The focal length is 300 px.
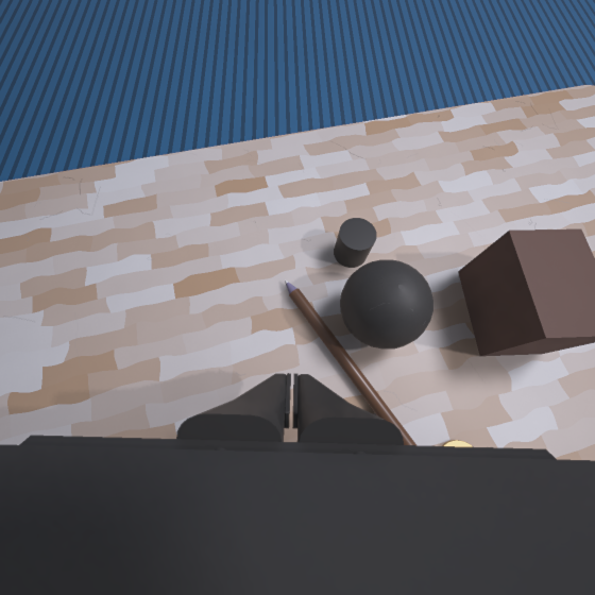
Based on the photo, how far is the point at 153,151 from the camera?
206mm

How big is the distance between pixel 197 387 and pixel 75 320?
7.8cm

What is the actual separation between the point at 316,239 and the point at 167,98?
165mm

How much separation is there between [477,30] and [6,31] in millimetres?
408

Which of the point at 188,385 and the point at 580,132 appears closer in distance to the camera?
the point at 188,385

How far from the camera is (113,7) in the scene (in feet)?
0.864

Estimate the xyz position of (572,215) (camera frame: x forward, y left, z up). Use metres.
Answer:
(0.199, -0.185, 0.055)

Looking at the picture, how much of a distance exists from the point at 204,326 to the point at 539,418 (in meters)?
0.182

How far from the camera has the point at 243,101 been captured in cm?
22.7

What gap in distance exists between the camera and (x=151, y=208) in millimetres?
189

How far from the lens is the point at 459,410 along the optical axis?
0.152m

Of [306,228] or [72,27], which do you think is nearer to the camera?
[306,228]

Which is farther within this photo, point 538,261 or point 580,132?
point 580,132

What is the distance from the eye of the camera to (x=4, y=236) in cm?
17.8

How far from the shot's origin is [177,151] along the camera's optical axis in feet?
0.680

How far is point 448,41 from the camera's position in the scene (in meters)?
0.263

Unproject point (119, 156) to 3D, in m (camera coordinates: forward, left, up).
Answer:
(0.204, 0.123, 0.097)

